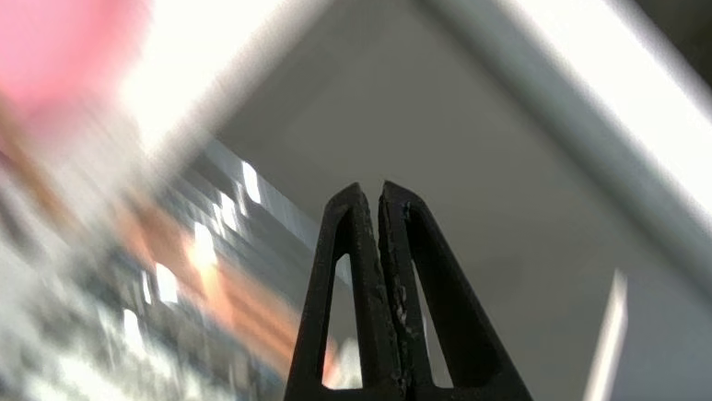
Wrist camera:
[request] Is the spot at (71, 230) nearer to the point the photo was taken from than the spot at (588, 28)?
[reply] Yep.
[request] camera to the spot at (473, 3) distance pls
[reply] Approximately 42.8 cm.
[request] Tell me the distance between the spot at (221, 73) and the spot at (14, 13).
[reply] Approximately 9.2 cm.
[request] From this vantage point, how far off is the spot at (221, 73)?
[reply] Approximately 29.5 cm.
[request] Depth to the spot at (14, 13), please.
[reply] Approximately 23.3 cm.
